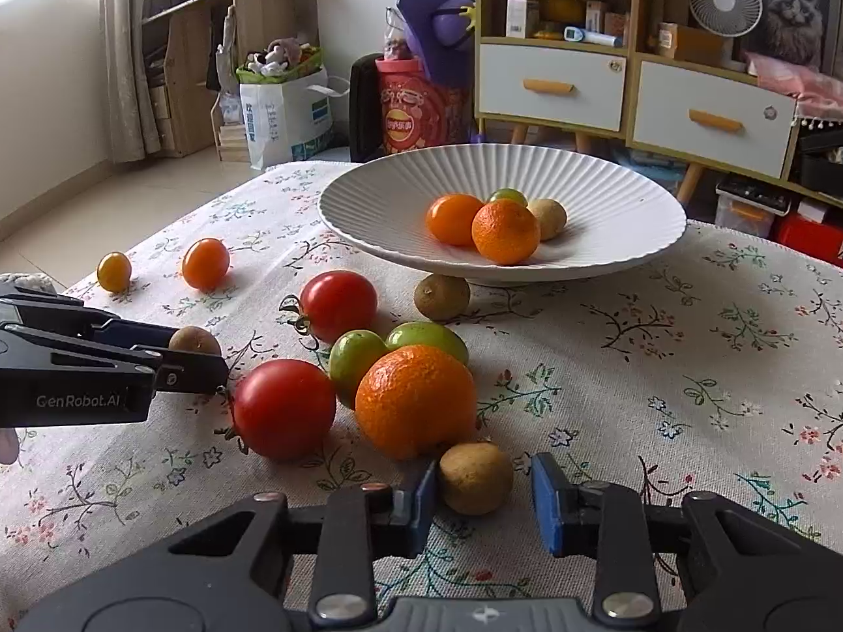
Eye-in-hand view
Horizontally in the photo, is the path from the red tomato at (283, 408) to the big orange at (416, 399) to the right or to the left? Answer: right
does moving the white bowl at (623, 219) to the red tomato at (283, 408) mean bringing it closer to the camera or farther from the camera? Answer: closer
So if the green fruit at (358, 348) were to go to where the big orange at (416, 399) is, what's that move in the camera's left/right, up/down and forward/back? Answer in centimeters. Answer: right by 2.5 cm / down by 1.5 cm / back by 2.8 cm
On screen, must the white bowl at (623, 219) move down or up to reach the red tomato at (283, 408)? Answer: down
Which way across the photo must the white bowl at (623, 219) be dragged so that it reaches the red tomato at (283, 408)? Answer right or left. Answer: left
